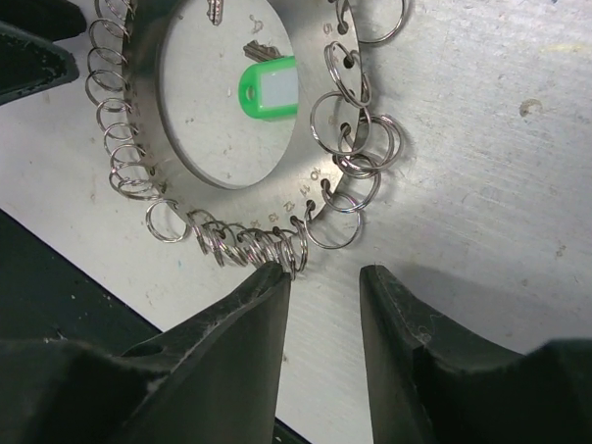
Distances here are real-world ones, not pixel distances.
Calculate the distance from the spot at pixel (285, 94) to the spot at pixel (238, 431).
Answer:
12.3 cm
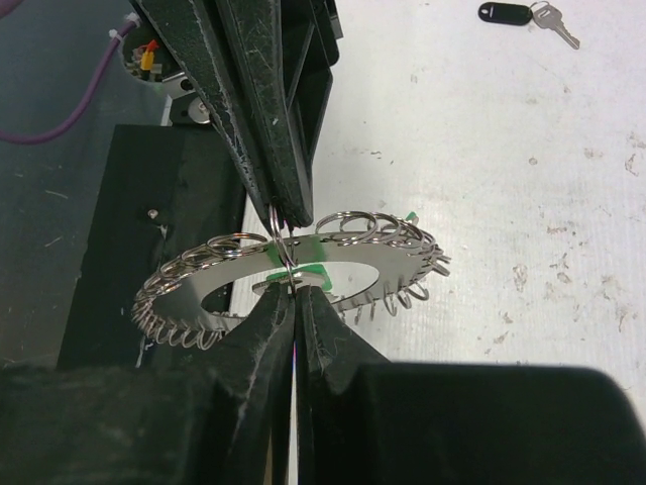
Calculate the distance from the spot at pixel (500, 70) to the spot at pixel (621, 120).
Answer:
10.9 cm
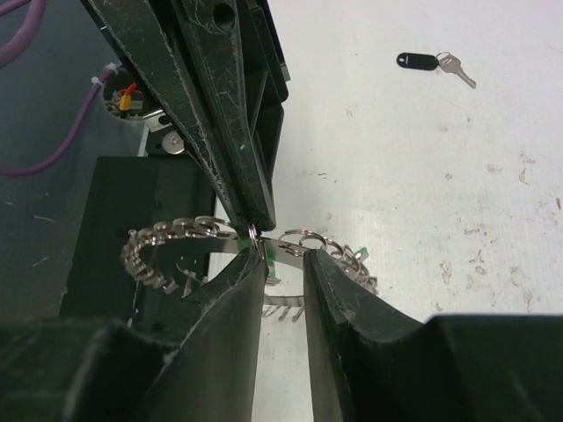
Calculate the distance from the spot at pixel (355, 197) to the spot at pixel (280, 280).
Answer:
11.4 cm
